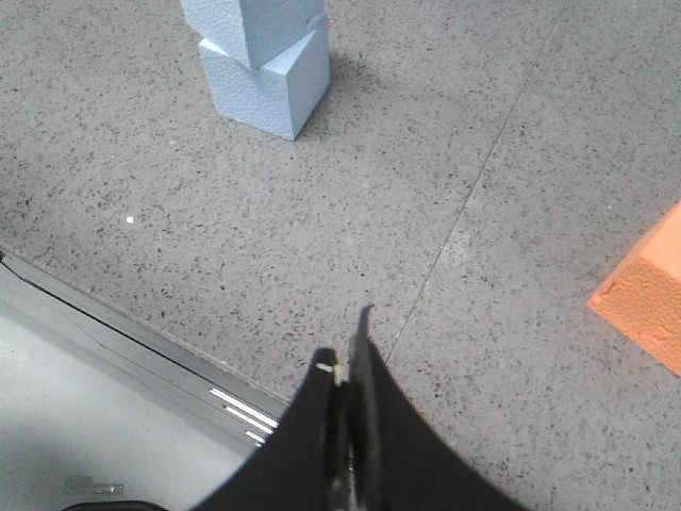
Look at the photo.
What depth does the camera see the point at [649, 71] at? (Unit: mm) ~391 mm
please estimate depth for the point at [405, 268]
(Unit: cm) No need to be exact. ~31 cm
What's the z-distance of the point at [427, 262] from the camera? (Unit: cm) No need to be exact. ~31 cm
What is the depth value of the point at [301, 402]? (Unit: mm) ~88 mm
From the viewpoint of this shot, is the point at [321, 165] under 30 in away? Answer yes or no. yes
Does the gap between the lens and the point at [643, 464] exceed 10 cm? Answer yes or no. yes
